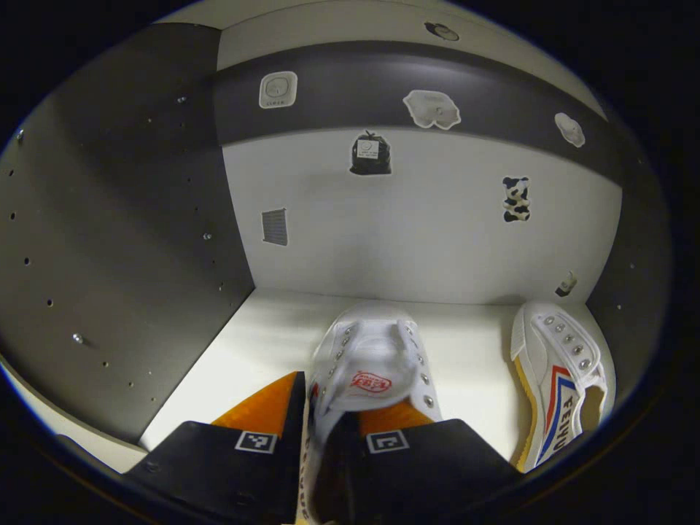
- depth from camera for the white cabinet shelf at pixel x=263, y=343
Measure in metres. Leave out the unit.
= 0.228
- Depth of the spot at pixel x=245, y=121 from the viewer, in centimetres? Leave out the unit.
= 15.6
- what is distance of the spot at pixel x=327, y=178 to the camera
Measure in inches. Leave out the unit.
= 7.4
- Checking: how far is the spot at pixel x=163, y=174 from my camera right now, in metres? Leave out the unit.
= 0.119
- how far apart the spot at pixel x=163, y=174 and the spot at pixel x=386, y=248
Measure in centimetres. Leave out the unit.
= 20.9
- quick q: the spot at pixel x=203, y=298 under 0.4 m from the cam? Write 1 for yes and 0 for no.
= 1
